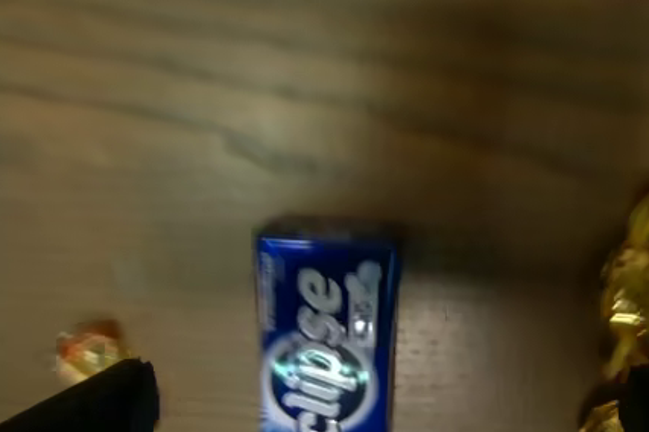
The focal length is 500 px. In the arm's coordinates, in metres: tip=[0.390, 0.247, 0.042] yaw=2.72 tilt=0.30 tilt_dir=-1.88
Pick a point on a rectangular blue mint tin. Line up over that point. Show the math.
Rectangular blue mint tin: pixel (327, 260)
Where the gripper would land: (400, 309)
Offset right in the image ≈ -0.019 m
Offset up in the image ≈ 0.012 m
Image right, in the arm's axes = (cos(yaw), sin(yaw)) = (cos(2.72), sin(2.72)) = (-0.912, 0.409)
Image up, in the arm's axes = (-sin(yaw), cos(yaw)) = (-0.409, -0.912)
Move = offset right * image right + offset up * image up = -0.019 * (-0.912, 0.409) + 0.012 * (-0.409, -0.912) = (0.012, -0.019) m
New position = tip + move = (0.390, 0.247) + (0.012, -0.019) = (0.402, 0.228) m
Distance to move = sqrt(0.012^2 + (-0.019)^2) = 0.022 m
Lined up before the move (within 0.02 m)? 0.022 >= 0.02, so no
